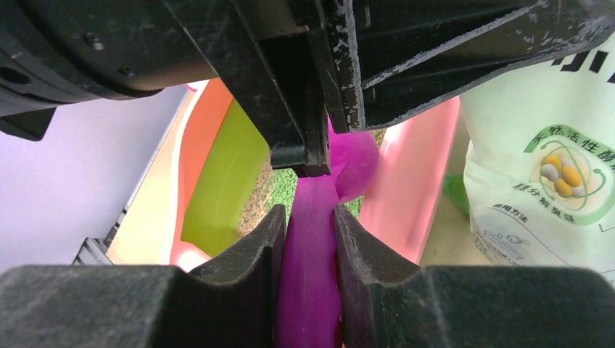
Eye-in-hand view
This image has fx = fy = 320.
Question: Estimate the depth separation of the spot at [574, 240] relative to the spot at [430, 66]. No need to be exact.
Answer: My estimate is 54 mm.

Question: How do the spot at [400, 263] and the spot at [433, 205] compare, which is closer to the camera?
Answer: The spot at [400, 263], by the look of it.

Question: Is the spot at [336, 192] nearer to the point the photo was taken from than the spot at [275, 178]?
Answer: Yes.

Question: Give an estimate of the distance between the spot at [93, 38] and the spot at [275, 178]. No need to be exact.
Answer: About 367 mm apart.

Question: Distance of the spot at [430, 66] relative to the spot at [433, 205]? No need to be exact.
Answer: approx 185 mm

Question: At what distance from the camera does the spot at [93, 38] appear? No need to be exact.
Answer: Roughly 68 mm from the viewpoint.

Question: Now find how far the spot at [336, 192] is from the spot at [400, 263]. No need to be exact.
Answer: My estimate is 87 mm.

